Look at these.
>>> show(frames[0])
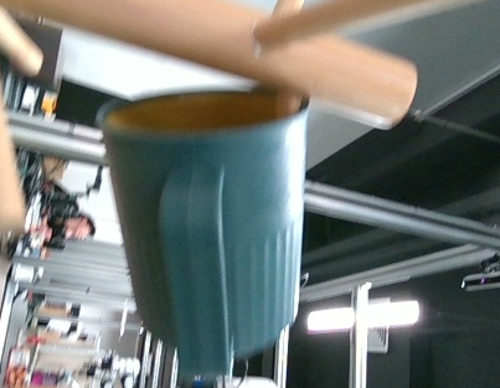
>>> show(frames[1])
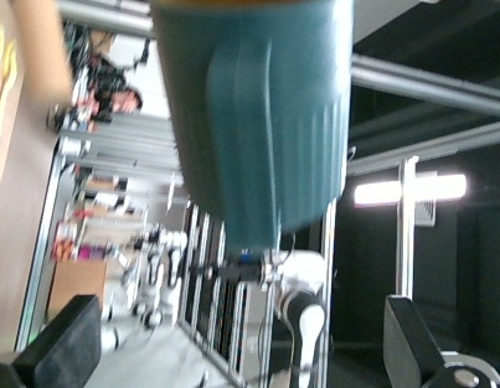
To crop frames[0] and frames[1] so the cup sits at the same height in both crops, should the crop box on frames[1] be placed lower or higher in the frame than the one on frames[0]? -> Higher.
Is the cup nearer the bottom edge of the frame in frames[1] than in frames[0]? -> No.
